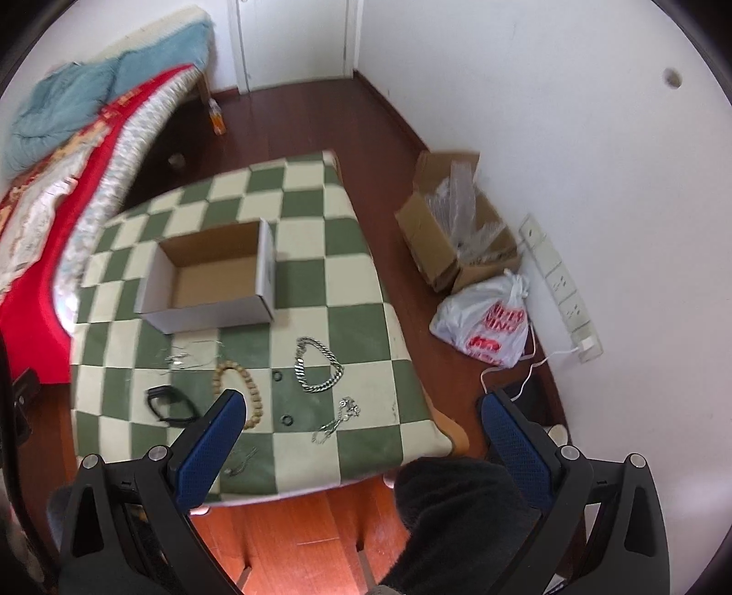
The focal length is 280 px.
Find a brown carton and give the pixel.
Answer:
(453, 234)

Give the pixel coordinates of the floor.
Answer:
(412, 151)

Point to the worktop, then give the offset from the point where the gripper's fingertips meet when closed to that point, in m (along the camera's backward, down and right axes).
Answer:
[348,284], offset (-0.227, -0.070, -0.021)

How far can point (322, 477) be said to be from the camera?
10.09 inches

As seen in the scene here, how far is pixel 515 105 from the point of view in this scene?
1.787 feet

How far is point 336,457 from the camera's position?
0.877 ft

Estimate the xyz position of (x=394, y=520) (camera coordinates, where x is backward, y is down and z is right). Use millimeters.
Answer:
(-571, 530, 78)

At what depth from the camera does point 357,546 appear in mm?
530

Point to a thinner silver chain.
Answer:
(339, 419)

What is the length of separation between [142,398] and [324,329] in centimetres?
26.2

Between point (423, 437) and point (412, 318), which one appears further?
point (412, 318)

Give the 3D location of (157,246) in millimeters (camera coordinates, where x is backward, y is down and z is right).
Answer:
(-298, -88, -278)

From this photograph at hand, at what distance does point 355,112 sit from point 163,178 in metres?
1.133

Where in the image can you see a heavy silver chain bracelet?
[318,364]

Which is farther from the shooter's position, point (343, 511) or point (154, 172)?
point (154, 172)

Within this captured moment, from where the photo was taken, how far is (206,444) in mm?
70

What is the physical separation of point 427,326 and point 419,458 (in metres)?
0.553

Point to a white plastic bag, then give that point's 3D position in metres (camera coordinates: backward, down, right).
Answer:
[485,323], at (-0.649, 0.030, 0.299)

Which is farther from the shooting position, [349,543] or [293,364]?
[349,543]

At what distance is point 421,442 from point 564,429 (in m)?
0.653

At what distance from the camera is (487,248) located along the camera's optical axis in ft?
2.448

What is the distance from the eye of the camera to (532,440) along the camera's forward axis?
68 millimetres

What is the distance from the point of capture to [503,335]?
2.040ft
